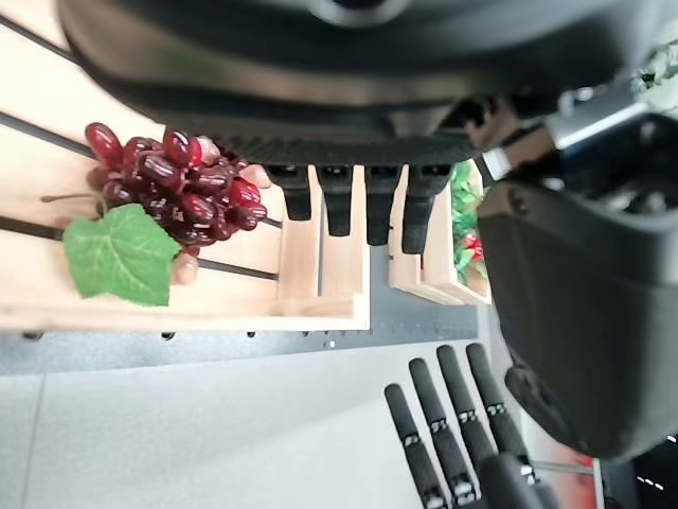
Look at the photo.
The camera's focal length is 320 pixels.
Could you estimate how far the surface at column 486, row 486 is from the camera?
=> roughly 19.7 cm
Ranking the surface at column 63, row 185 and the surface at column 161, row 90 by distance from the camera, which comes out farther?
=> the surface at column 63, row 185
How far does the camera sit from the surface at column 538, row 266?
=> roughly 6.6 cm
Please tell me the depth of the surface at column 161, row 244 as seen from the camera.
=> roughly 22.7 cm
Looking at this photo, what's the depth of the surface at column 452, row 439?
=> roughly 23.4 cm
